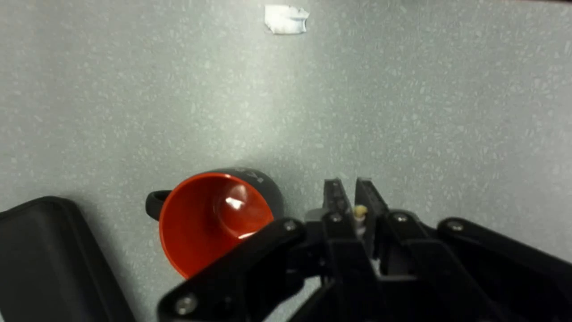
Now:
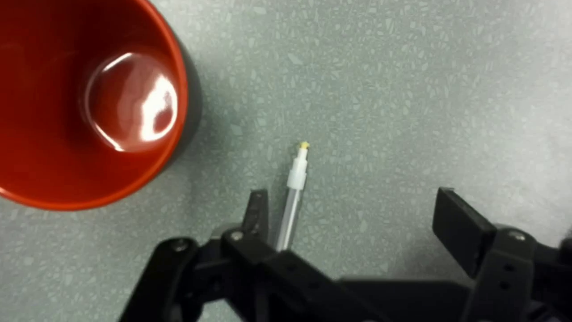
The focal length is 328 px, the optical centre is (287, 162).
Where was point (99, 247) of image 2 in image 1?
hidden
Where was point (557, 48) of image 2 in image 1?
[555, 159]
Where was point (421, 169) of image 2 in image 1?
hidden
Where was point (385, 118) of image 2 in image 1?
hidden
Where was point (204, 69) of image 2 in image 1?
[285, 183]
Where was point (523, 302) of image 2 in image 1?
on the gripper
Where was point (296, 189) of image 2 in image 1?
hidden
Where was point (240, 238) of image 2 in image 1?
on the gripper
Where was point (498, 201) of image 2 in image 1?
hidden
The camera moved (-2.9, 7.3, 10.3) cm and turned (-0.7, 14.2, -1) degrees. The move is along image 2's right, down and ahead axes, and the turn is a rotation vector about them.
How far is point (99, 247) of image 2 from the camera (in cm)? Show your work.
In image 1: hidden, so can't triangulate
Depth ≈ 21.0 cm
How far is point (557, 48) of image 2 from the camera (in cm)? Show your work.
In image 1: (555, 159)
Lens distortion: small
Without the rotation = (555, 159) rotated by (0.7, -14.2, 1) degrees = (440, 159)
Disparity in x = 440 - 557 = -117 px
Pixels from centre = 440 - 287 = 153 px
Depth = (focal length · move right - pixels from centre · move ahead) / disparity = (328 · (-2.9) - 153 · 10.3) / (-117) = (-951.2 - 1575.9) / (-117) = -2527.1 / (-117) = 21.6 cm
